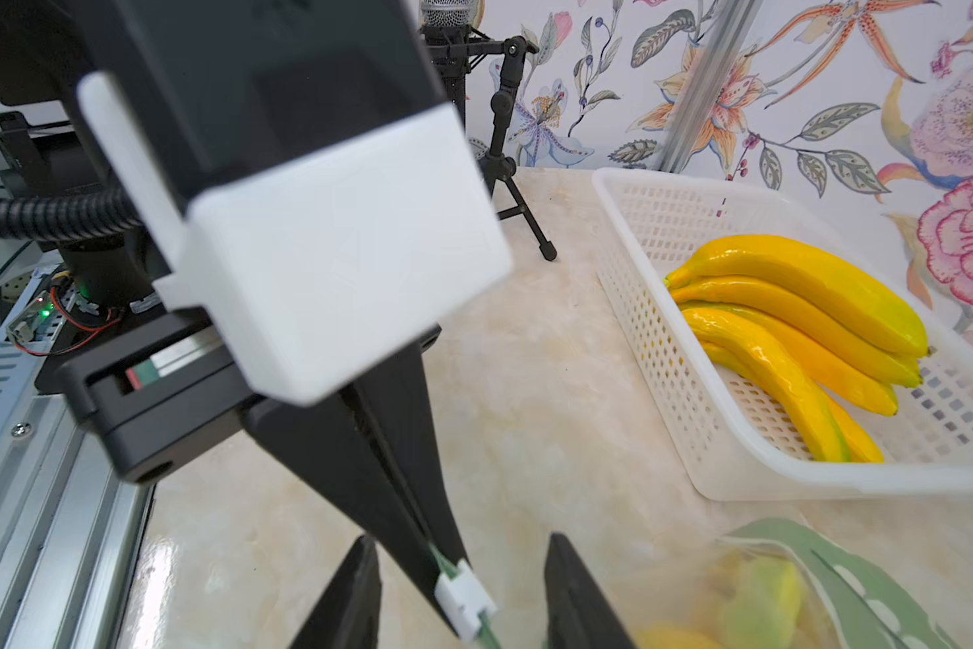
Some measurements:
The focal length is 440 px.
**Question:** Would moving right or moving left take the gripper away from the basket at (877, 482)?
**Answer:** left

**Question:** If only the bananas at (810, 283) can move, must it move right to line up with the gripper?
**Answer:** nope

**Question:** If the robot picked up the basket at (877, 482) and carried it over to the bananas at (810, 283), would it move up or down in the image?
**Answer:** up

